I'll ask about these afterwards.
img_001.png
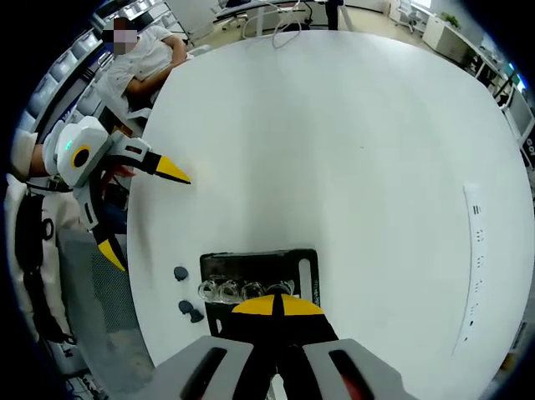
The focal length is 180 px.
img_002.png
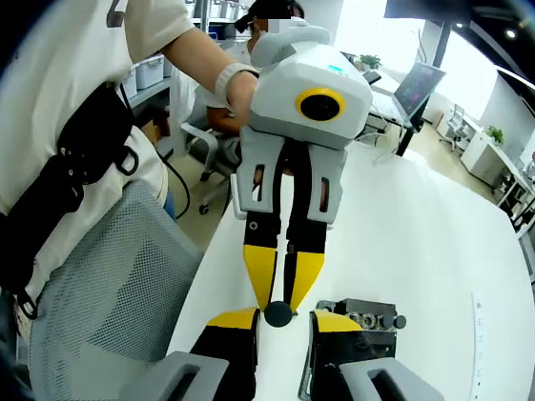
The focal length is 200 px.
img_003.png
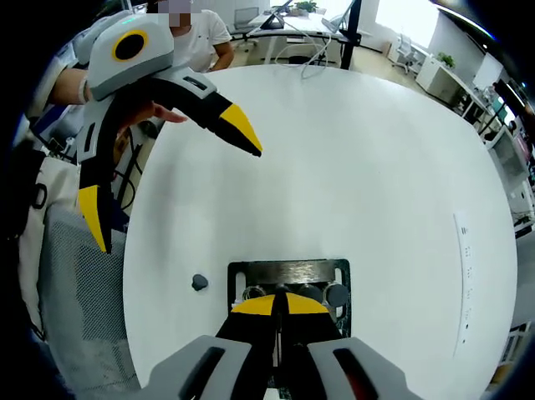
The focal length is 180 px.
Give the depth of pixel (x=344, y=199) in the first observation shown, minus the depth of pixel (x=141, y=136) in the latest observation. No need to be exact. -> -587 mm
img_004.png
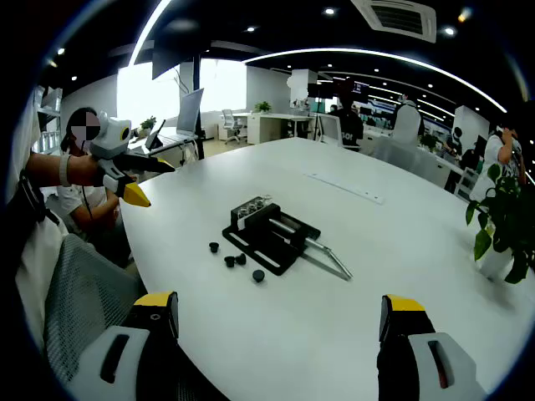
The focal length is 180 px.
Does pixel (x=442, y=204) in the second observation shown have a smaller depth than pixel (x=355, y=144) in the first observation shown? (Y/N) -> N
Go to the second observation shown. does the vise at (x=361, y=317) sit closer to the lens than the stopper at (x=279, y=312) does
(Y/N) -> N
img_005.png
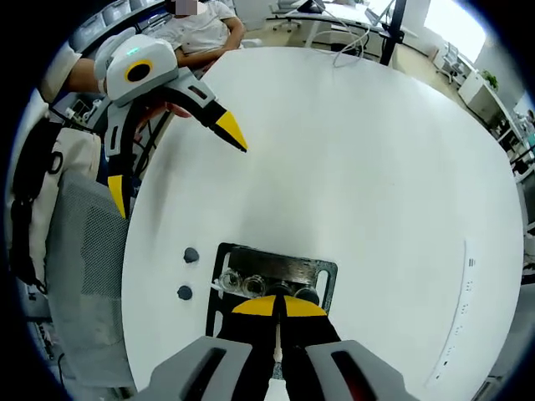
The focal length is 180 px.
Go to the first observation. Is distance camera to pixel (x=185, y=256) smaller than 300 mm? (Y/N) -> Y
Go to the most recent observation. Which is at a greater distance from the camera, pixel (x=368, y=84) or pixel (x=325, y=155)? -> pixel (x=368, y=84)
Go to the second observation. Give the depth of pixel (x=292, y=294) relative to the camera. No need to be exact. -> 124 mm
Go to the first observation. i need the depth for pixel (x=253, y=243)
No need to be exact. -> 196 mm
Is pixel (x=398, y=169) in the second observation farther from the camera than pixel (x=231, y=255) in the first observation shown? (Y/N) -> Y
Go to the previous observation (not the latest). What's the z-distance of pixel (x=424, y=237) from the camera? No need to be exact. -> 330 mm
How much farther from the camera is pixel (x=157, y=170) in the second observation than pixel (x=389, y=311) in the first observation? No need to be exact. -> 112 mm
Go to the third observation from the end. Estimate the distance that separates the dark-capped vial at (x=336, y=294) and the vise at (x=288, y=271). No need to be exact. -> 47 mm
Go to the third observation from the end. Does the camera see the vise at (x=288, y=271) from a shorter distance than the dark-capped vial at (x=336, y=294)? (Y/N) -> N
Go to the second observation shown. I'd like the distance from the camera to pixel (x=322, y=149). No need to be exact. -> 146 mm
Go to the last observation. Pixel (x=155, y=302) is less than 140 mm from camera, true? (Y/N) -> N
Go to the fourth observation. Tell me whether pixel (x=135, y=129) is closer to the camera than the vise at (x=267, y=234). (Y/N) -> N
